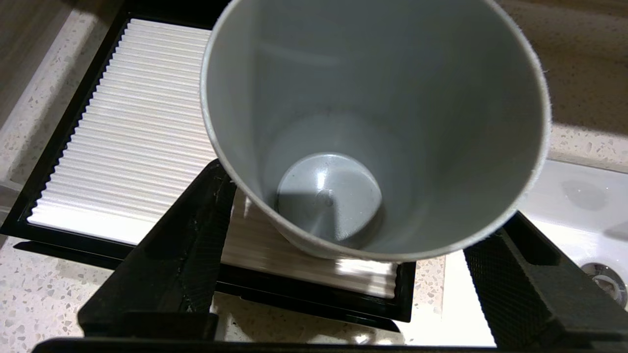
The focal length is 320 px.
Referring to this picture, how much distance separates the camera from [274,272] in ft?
0.52

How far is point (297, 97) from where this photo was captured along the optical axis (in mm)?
122

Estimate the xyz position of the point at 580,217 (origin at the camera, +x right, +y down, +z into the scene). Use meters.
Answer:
(0.301, 0.041, 0.355)

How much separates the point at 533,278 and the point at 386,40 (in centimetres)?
7.6

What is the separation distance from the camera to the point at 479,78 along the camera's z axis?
0.08 meters

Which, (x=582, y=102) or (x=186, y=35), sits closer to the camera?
(x=186, y=35)

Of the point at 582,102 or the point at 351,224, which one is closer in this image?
the point at 351,224

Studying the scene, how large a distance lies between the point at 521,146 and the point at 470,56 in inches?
1.14

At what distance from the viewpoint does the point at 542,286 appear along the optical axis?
71 millimetres

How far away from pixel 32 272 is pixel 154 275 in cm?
22.2

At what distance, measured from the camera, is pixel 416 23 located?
8.8cm

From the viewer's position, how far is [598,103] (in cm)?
27.5

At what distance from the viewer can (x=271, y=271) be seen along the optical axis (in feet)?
0.52

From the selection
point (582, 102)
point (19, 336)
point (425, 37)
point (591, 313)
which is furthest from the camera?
point (582, 102)

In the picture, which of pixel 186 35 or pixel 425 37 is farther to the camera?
pixel 186 35

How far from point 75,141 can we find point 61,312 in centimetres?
11.8

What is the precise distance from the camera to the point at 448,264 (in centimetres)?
23.4

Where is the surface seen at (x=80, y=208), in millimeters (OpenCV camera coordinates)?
(-125, 14, 168)

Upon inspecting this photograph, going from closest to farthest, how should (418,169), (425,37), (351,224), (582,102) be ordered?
(425,37) → (418,169) → (351,224) → (582,102)

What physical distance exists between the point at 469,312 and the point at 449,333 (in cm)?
2.4

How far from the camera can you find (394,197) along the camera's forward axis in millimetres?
145

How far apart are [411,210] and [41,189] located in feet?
0.63

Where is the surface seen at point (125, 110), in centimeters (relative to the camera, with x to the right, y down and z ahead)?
(-11.3, -4.3, 18.8)
